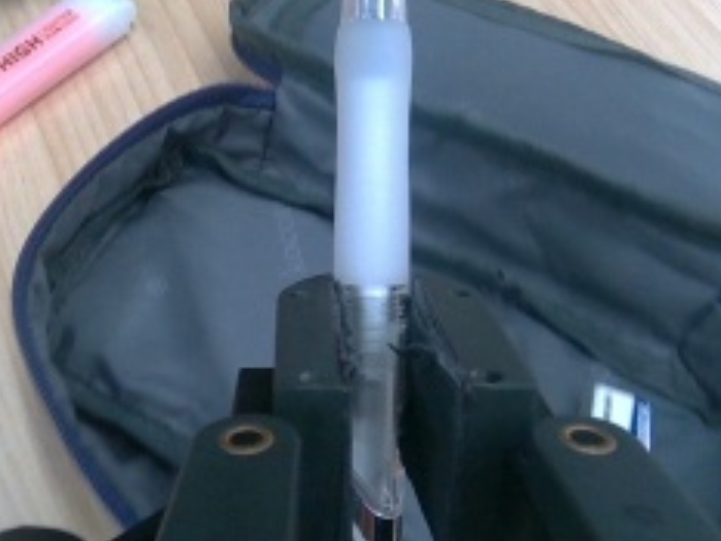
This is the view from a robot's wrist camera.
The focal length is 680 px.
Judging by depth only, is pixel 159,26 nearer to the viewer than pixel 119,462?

No

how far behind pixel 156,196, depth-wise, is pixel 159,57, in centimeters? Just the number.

4.1

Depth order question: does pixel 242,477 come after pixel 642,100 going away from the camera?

No

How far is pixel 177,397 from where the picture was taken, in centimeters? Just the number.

19.0

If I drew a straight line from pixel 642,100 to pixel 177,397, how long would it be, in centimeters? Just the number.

18.4

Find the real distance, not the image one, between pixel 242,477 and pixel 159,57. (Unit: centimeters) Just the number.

23.8

